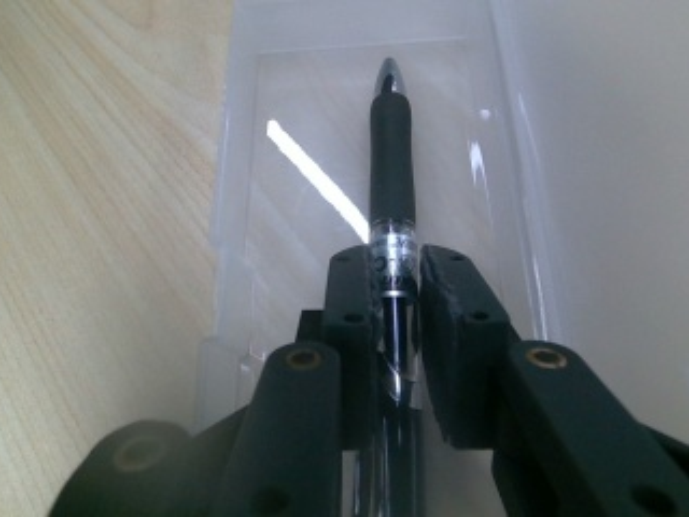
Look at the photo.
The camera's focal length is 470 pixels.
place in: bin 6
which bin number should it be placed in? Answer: it should go in bin 6.
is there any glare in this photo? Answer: yes, there's a bright streak of reflected light on the shiny plastic.
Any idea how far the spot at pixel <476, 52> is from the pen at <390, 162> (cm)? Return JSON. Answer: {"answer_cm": 6.7}
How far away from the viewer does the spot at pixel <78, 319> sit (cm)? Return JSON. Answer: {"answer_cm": 12.5}
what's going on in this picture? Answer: a black robot gripper is positioned around a black and clear pen lying in a clear plastic tray on a light wood-grain surface.
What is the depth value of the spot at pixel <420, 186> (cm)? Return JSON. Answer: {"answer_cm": 12.9}
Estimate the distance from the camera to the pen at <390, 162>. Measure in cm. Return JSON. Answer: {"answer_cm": 10.2}
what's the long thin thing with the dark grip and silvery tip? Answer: it's a pen.
